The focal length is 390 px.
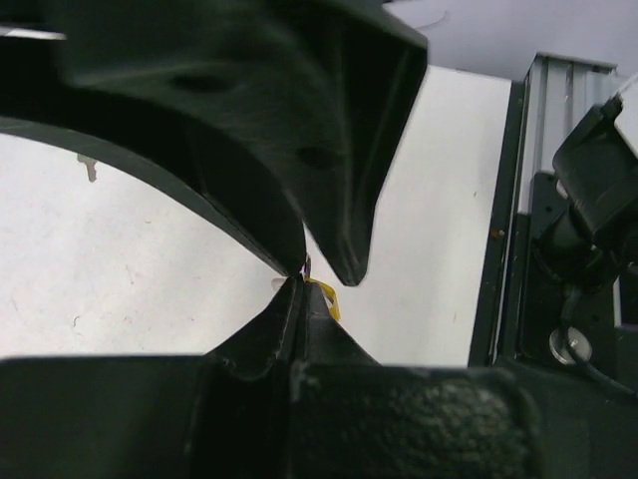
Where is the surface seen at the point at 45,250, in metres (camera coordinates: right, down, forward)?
(-0.256, 0.007, 0.366)

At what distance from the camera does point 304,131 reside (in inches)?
2.70

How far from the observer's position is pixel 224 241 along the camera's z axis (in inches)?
14.36

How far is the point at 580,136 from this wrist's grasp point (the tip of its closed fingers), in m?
0.217

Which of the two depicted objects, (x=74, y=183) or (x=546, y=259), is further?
(x=74, y=183)

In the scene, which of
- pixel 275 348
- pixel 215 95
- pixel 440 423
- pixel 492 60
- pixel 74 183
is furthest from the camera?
pixel 492 60

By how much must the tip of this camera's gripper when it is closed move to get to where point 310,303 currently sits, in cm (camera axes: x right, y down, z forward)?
(0.3, 0.0, -3.4)

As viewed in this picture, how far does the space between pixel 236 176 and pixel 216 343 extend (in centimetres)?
23.5

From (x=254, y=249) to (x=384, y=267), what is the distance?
232 mm

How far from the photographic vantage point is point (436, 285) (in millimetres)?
335

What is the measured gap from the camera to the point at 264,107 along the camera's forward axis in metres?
0.061

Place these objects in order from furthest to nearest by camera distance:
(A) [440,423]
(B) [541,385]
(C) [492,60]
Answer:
(C) [492,60], (B) [541,385], (A) [440,423]

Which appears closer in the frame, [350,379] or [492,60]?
[350,379]

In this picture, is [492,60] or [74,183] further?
[492,60]

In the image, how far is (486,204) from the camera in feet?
1.245

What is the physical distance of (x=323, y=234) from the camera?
4.26 inches

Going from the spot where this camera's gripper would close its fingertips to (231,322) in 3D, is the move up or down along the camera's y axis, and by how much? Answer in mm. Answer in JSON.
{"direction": "down", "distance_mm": 48}

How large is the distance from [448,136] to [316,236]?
14.48 inches

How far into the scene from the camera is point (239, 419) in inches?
1.96

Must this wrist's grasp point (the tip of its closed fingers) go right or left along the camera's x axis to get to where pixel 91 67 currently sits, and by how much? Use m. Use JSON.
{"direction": "left", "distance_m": 0.018}

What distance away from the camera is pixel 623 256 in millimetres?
245

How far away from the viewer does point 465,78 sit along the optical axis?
481 millimetres

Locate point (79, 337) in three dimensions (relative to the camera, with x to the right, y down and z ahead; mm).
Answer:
(-196, 77, 320)

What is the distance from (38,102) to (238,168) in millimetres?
51

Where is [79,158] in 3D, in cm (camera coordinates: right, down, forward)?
(-25.9, -9.4, 42.4)

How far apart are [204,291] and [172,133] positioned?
0.266 metres

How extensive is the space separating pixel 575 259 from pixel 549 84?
28.4 cm
